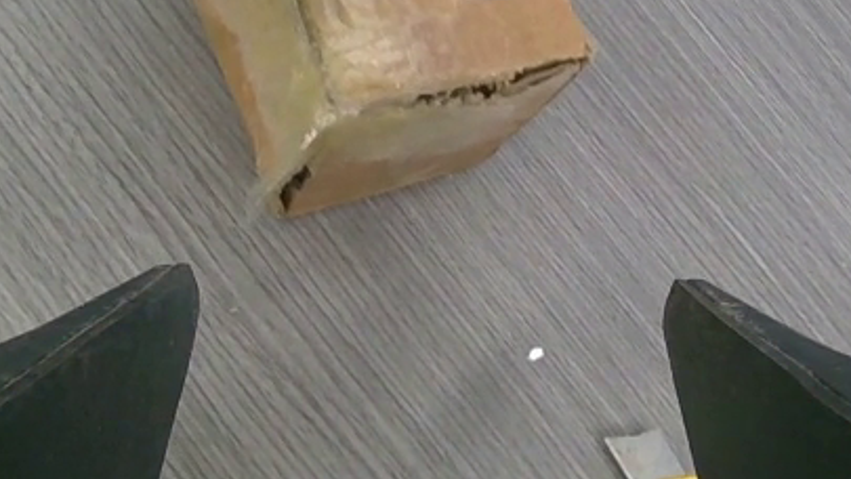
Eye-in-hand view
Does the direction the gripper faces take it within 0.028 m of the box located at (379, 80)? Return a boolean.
True
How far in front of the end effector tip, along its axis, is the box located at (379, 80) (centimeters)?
Roughly 5.0 cm.
